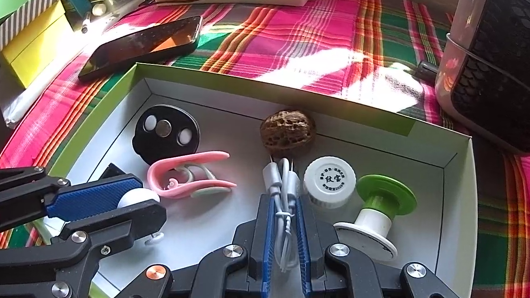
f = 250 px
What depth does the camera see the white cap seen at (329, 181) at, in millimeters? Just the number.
123
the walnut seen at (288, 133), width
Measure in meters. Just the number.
0.031
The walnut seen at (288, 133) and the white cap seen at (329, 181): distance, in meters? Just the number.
0.033
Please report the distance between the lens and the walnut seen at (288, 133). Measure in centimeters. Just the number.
13.3
